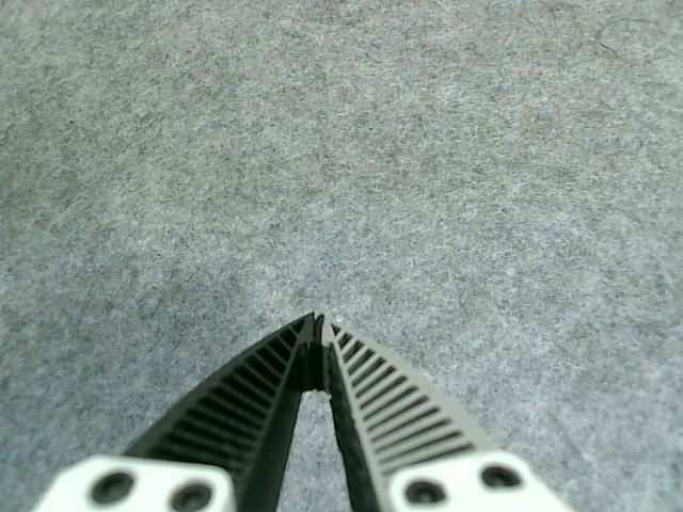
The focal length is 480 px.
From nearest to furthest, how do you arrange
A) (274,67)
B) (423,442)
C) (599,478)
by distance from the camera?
1. (423,442)
2. (599,478)
3. (274,67)

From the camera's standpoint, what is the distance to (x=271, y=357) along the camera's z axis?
0.365ft

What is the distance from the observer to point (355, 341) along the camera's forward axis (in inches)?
4.50

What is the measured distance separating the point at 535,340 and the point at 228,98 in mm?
166

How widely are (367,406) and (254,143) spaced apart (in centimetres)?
15.1

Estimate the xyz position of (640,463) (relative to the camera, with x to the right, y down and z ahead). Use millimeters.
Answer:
(107, 74, 168)

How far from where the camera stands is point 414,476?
73 mm

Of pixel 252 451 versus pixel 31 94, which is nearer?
pixel 252 451

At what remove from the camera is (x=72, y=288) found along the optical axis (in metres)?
0.191

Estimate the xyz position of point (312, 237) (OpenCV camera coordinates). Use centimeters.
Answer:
(-0.9, -0.6, 20.1)

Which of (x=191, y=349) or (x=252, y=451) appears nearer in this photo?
(x=252, y=451)

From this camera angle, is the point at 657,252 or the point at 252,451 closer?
the point at 252,451

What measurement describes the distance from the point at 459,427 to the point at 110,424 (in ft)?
0.456

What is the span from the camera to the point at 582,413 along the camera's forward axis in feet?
0.570

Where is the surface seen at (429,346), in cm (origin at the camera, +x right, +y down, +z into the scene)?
(3.6, 3.5, 18.3)

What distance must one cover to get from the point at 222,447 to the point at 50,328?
135 mm

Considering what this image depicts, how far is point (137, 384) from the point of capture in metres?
0.180

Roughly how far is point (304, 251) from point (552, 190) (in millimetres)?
108

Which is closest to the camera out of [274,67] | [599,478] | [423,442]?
[423,442]

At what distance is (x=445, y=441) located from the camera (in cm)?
8.4

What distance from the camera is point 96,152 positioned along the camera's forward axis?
0.695 feet

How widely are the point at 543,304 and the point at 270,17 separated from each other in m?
0.182

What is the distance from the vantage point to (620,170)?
0.211 meters
